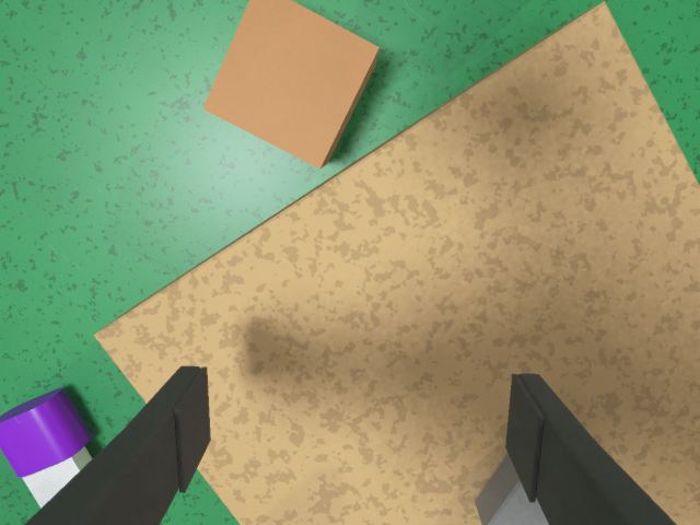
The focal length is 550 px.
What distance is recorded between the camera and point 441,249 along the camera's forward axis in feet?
0.570

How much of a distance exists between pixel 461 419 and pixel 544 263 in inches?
2.32

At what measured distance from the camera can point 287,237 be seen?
17.4cm

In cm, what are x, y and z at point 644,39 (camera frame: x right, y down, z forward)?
(10.0, -7.6, 18.8)

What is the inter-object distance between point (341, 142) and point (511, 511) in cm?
13.4

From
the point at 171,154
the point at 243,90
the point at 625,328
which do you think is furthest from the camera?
the point at 171,154

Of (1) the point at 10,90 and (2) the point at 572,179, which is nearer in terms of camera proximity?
(2) the point at 572,179

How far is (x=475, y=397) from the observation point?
7.25 inches

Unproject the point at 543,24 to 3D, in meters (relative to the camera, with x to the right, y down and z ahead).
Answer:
(0.065, -0.081, 0.187)

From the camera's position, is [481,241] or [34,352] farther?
[34,352]

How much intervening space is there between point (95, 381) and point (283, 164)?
0.373ft

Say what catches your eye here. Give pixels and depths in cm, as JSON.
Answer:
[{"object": "plug", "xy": [45, 443], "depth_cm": 20.4}, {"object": "cube", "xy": [292, 79], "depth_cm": 15.7}, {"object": "box", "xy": [451, 302], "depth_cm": 17.7}]

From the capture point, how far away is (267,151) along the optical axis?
198mm

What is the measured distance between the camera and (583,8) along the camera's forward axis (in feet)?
0.611

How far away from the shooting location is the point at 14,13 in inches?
7.46

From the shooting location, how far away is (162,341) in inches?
7.16

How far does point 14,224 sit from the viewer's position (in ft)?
0.673

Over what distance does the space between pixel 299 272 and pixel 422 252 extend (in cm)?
4.0
